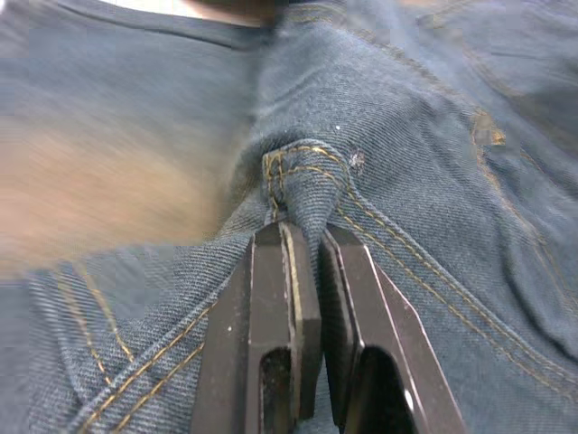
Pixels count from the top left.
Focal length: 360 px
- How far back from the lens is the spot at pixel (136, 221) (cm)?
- The depth is 13.9 cm.
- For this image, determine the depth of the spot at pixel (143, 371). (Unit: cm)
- The spot at pixel (143, 371) sits about 7.9 cm away.
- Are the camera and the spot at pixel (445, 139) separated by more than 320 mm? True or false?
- False
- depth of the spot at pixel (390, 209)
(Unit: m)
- Roughly 0.111 m.
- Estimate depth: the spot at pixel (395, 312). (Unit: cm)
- Looks like 6.2 cm.
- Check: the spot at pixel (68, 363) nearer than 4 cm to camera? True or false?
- False
